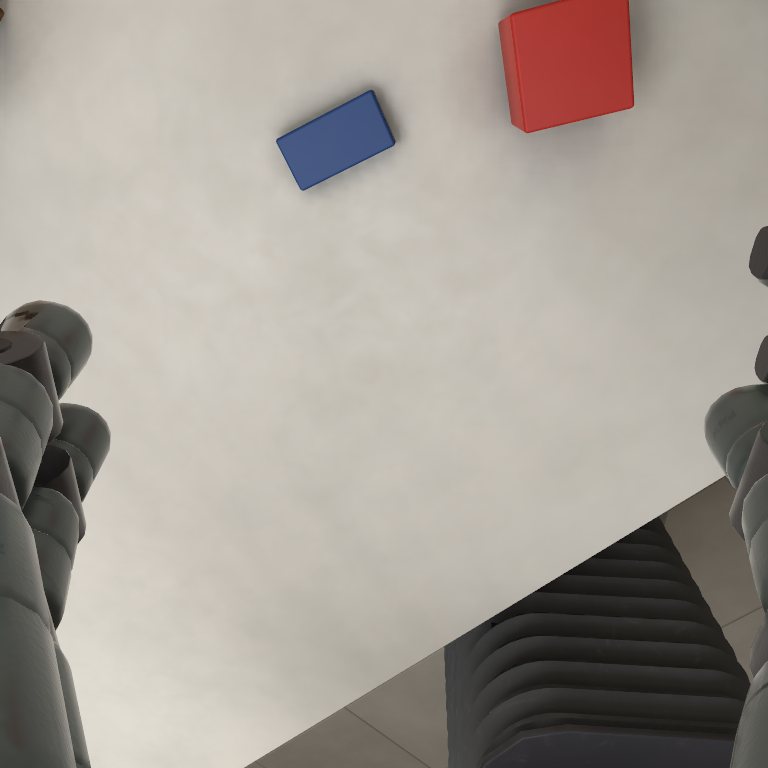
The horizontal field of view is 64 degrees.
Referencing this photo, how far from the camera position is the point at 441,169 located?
41.5 centimetres

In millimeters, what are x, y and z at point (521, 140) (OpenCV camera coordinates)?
(90, -159, 404)

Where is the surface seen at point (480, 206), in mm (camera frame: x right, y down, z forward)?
(66, -122, 425)

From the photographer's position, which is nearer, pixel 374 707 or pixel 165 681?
pixel 165 681

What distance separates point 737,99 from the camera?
0.387 meters

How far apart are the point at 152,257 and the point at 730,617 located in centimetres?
164.3

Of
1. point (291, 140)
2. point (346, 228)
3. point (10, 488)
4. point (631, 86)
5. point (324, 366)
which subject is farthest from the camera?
point (324, 366)

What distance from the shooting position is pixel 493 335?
1.532 feet

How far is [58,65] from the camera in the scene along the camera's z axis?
399mm

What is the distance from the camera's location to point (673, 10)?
367 mm

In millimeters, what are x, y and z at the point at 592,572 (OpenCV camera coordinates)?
(257, 232, 763)

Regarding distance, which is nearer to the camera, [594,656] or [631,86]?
[631,86]

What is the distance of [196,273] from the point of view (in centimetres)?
45.8

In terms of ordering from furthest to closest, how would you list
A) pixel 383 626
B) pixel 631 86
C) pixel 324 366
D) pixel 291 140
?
pixel 383 626 > pixel 324 366 > pixel 291 140 > pixel 631 86

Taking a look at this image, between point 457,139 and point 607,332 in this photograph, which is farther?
point 607,332

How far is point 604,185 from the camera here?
0.414 metres

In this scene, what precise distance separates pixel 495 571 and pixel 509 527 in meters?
0.053

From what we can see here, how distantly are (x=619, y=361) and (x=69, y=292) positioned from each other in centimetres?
42.1

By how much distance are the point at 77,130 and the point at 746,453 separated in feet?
1.470

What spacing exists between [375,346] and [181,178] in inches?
7.15

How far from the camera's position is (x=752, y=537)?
0.314 feet

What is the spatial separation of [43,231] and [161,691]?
1.643ft

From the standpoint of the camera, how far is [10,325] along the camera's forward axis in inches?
4.52
